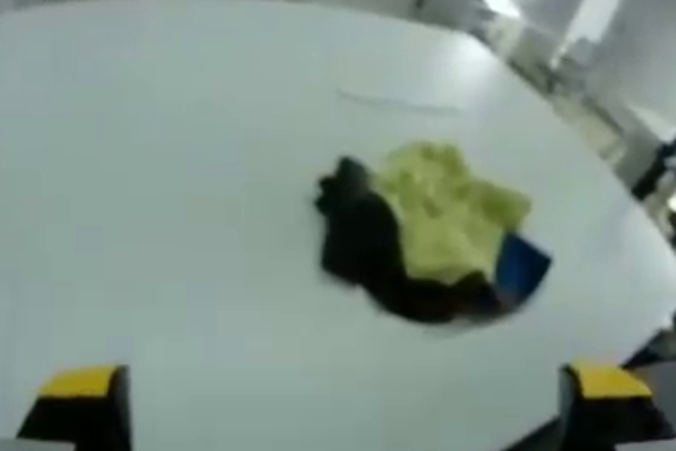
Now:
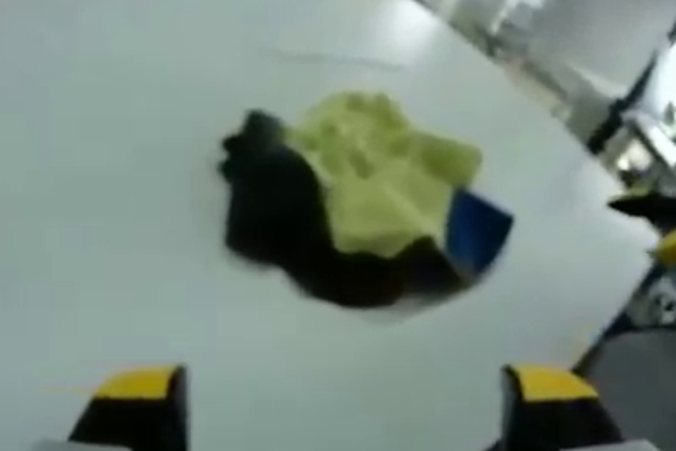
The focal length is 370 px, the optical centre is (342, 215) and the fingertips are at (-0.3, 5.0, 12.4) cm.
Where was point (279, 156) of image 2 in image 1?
[367, 200]
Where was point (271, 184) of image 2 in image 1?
[358, 223]
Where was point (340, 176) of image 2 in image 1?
[413, 215]
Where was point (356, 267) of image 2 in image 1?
[421, 290]
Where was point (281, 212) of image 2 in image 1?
[375, 248]
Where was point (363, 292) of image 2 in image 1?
[427, 310]
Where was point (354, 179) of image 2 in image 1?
[425, 220]
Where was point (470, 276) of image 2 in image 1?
[512, 305]
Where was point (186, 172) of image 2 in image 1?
[279, 206]
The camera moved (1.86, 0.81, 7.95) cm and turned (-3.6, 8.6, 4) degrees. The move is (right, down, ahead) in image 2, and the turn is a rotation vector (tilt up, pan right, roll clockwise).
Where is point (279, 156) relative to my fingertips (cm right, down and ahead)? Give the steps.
Match in image 1: (367, 200)
Lens distortion: small
Corrected for the turn = (367, 200) rotated by (3.6, -8.6, -4) degrees = (309, 177)
Parallax in x = 309 - 279 = 30 px
Pixels from centre = 309 - 342 = -33 px
Depth = (focal length * move right - pixels from centre * move ahead) / parallax = (370 * 1.86 - (-33) * 7.95) / 30 = (688.2 - (-262.35)) / 30 = 950.55 / 30 = 31.7 cm
Right of the camera = (x - centre x) * depth / focal length = (279 - 342) * 31.7 / 370 = -5.4 cm
Down from the camera = (y - centre y) * depth / focal length = (156 - 215) * 31.7 / 370 = -5.1 cm
Offset = (right, down, depth) - fingertips = (-5.4, -5.1, 31.7) - (-0.3, 5.0, 12.4) = (-5.1, -10.1, 19.3) cm
Would closing now pinch that exact spot? no
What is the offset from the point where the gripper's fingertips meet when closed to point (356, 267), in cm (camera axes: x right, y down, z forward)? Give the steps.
Match in image 1: (421, 290)
Lens distortion: too large to triangulate
Depth by eye ~ 29.9 cm
Right of the camera = (x - centre x) * depth / focal length = (356 - 342) * 29.9 / 370 = 1.1 cm
Down from the camera = (y - centre y) * depth / focal length = (267 - 215) * 29.9 / 370 = 4.2 cm
Offset = (right, down, depth) - fingertips = (1.1, 4.2, 29.9) - (-0.3, 5.0, 12.4) = (1.4, -0.8, 17.5) cm
Would closing now pinch that exact spot? no
